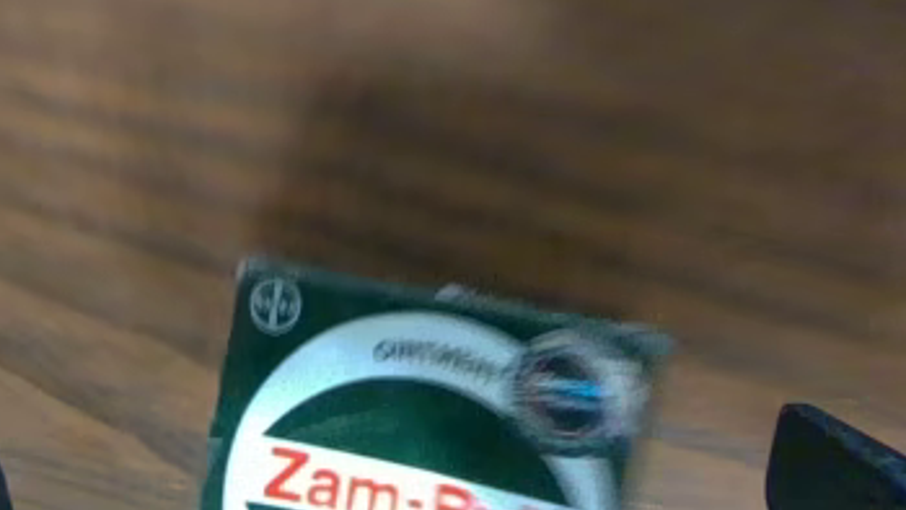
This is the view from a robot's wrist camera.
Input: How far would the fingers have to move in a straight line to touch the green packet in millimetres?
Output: 27 millimeters
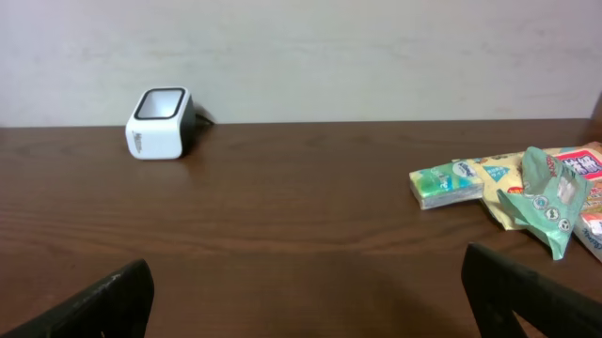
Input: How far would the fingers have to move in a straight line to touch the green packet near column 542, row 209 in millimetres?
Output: 340 millimeters
